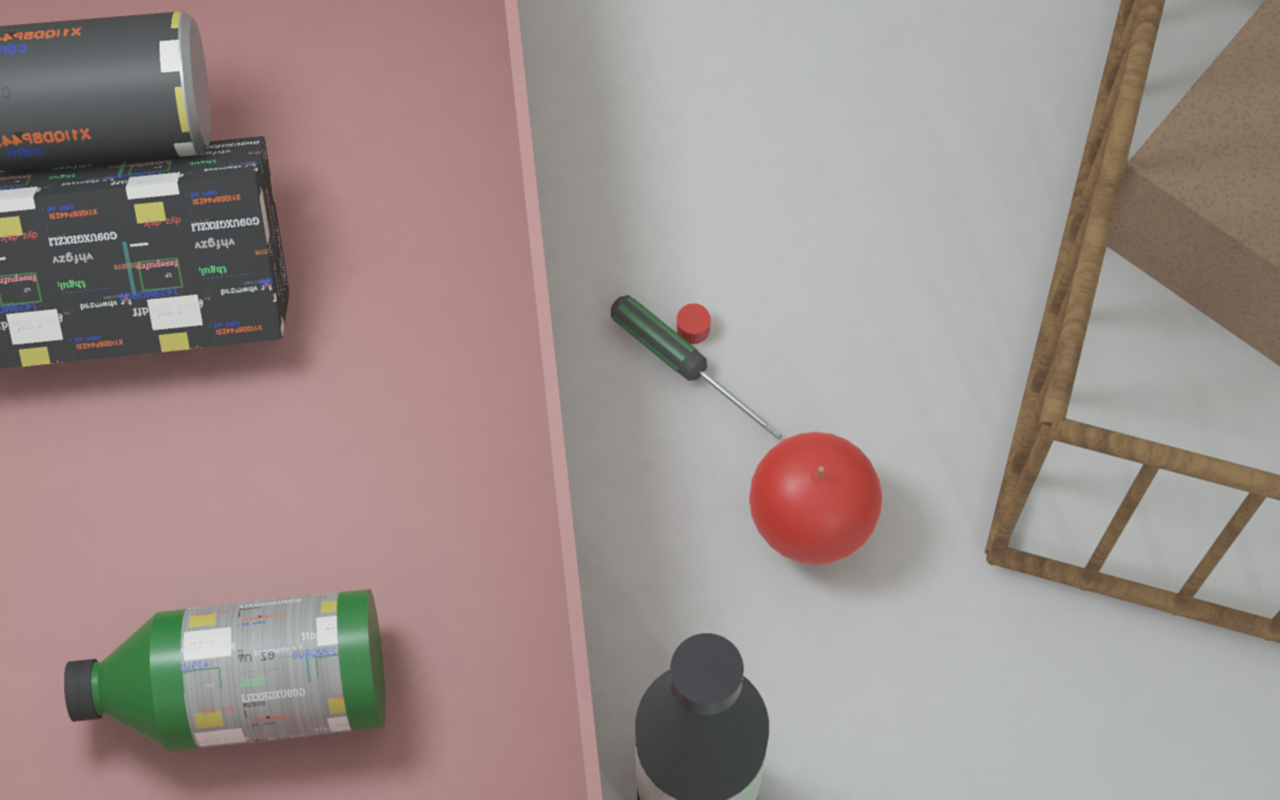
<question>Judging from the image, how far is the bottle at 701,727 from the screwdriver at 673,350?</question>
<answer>12.2 in</answer>
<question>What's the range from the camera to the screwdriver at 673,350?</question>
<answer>46.6 in</answer>
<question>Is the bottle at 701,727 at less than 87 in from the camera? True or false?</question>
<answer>true</answer>
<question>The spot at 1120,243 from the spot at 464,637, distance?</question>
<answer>16.5 in</answer>
